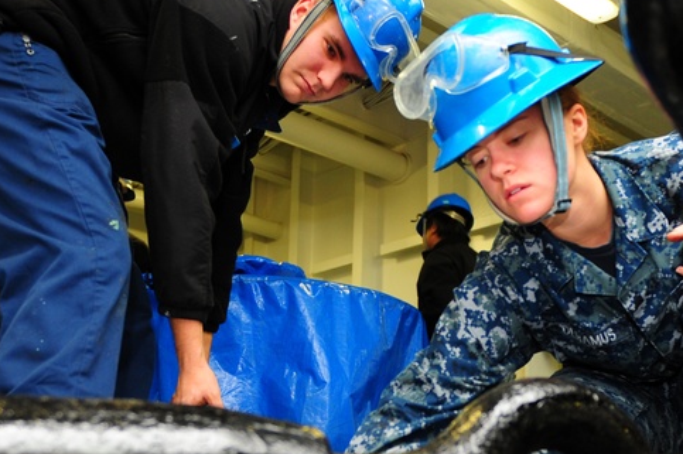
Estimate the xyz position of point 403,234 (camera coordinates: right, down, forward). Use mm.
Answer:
(576, 71, 8459)

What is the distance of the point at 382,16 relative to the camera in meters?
2.21

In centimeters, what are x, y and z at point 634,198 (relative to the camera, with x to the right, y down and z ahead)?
(63, -6, 195)

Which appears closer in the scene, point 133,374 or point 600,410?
point 600,410

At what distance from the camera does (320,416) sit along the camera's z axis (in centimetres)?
331

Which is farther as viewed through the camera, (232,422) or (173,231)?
(173,231)

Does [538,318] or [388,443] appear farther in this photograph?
[538,318]

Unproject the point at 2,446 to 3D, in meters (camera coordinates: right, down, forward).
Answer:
(-0.24, 0.16, 0.66)

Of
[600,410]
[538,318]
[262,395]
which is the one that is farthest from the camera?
[262,395]

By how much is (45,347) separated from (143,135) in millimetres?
496

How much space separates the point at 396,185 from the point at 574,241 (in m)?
6.75

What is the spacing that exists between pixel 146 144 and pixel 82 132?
12 centimetres

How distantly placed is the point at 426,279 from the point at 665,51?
4295mm

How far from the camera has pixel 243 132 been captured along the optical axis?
2.22 meters

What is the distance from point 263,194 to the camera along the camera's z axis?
10.4 metres

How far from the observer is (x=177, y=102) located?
1866 millimetres

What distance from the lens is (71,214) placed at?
1728 mm

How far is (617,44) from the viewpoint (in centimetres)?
638

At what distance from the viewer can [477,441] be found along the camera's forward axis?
2.65ft

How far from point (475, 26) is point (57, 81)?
0.87 meters

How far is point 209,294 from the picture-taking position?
1857 mm

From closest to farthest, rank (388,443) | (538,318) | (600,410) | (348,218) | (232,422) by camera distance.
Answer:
(232,422), (600,410), (388,443), (538,318), (348,218)

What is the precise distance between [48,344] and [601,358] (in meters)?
1.14
